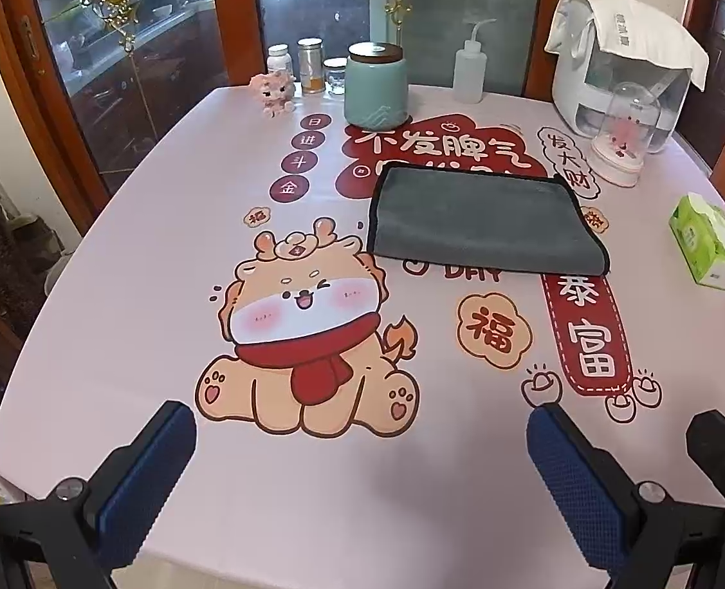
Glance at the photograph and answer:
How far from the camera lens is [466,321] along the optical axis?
0.399 metres

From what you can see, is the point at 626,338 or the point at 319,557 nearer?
the point at 319,557

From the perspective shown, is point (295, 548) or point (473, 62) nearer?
point (295, 548)

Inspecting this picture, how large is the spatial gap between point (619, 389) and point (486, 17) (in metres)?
0.764

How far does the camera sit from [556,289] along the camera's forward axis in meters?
0.422

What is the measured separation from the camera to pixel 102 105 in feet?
3.072

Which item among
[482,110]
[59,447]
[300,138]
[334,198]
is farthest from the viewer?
[482,110]

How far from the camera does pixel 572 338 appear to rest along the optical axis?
0.382 metres

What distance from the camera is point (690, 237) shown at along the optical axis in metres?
0.437

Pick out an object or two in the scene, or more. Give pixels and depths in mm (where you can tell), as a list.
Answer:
- green tissue box (711, 241)
- grey towel (482, 228): 463 mm
- teal canister (376, 83): 563 mm
- squeeze bottle (469, 64): 653 mm
- glass dome (627, 134)
- covered white appliance (617, 70): 533 mm

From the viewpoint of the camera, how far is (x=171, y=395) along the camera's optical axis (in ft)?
1.147

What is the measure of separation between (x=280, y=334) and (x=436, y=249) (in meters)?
0.193

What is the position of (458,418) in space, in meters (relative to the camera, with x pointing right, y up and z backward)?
(0.086, -0.110, -0.336)

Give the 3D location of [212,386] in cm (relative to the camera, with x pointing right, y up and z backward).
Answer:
(-14.4, -8.9, -35.7)

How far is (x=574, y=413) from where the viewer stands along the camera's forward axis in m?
0.331

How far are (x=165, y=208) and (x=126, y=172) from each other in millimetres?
853

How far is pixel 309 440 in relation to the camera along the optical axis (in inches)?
12.82

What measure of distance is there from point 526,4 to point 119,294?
91.6 cm
